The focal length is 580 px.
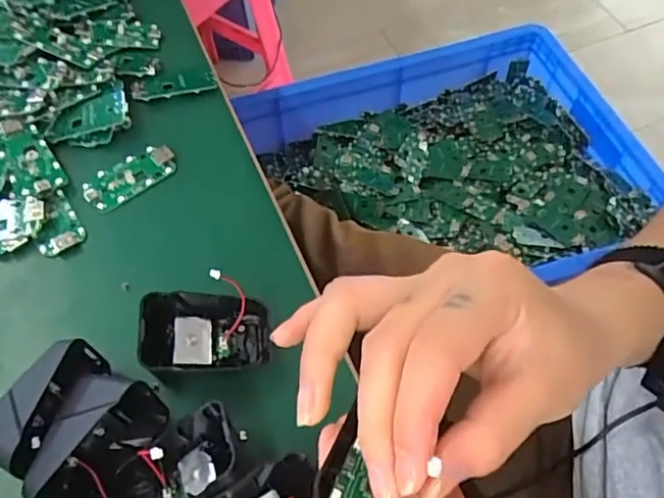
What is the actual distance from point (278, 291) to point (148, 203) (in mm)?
113

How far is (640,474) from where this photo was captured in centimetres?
35.7

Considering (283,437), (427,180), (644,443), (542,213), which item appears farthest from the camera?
(427,180)

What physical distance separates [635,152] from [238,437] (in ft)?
2.18

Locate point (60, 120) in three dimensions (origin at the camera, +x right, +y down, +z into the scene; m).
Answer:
(-0.195, -0.092, 0.417)

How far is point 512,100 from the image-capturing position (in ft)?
2.87

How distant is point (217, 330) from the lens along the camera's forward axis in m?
0.33

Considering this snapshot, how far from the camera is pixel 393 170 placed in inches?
32.46

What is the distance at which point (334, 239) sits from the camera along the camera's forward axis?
1.749ft

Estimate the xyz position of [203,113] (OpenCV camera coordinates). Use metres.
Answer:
(-0.097, -0.102, 0.436)

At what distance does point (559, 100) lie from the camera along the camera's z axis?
2.771 feet

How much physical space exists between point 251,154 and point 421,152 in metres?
0.46

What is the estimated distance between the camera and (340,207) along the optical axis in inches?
30.58

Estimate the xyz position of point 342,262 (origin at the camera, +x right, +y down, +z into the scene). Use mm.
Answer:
(9, 12, 523)

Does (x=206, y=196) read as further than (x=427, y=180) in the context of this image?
No

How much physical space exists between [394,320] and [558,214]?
1.933 ft

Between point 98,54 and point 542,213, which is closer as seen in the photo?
point 98,54

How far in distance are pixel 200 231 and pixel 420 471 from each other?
0.823 feet

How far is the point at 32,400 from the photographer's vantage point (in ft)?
0.92

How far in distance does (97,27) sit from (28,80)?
0.09m

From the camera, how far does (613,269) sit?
0.971ft

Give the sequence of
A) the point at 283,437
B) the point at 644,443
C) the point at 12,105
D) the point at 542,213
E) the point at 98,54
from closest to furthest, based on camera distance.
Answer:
the point at 283,437 → the point at 644,443 → the point at 12,105 → the point at 98,54 → the point at 542,213

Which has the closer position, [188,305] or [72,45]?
[188,305]
